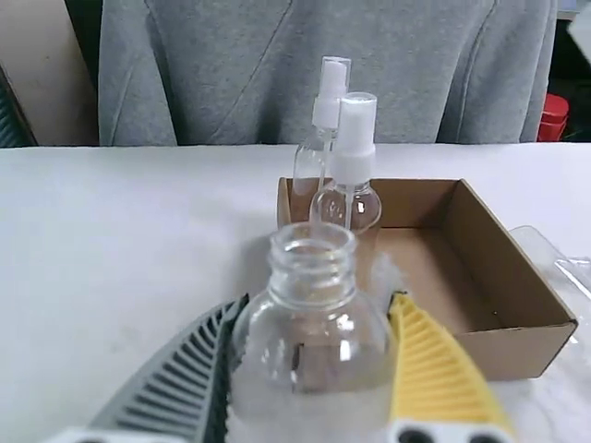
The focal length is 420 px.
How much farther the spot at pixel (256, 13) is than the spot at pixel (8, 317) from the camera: 138 mm.
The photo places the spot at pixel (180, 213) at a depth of 404 mm.
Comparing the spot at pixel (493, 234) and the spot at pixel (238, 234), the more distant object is the spot at pixel (238, 234).
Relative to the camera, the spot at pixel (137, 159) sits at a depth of 487 mm.
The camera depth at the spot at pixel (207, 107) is 516 mm.
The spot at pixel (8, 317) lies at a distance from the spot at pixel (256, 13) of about 363 mm.
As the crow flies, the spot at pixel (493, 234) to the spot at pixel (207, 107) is 359 mm.
